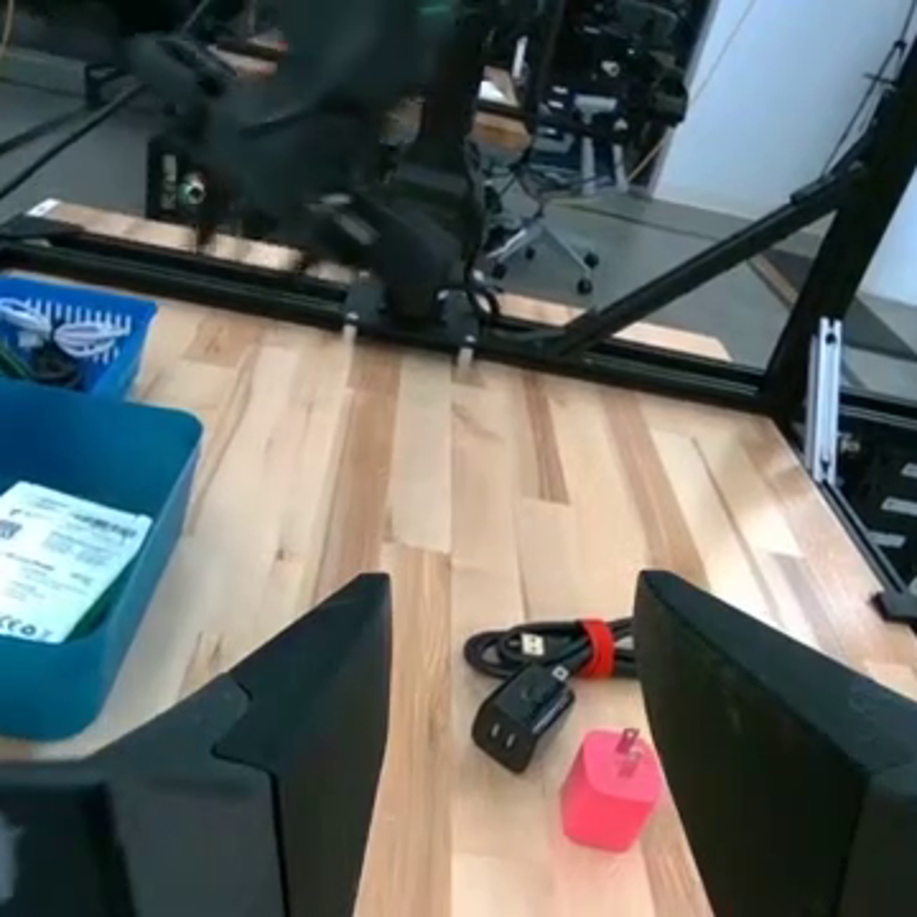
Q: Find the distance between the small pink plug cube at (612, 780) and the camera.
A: 0.355 m.
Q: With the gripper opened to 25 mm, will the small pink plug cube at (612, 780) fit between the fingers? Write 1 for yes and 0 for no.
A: 0
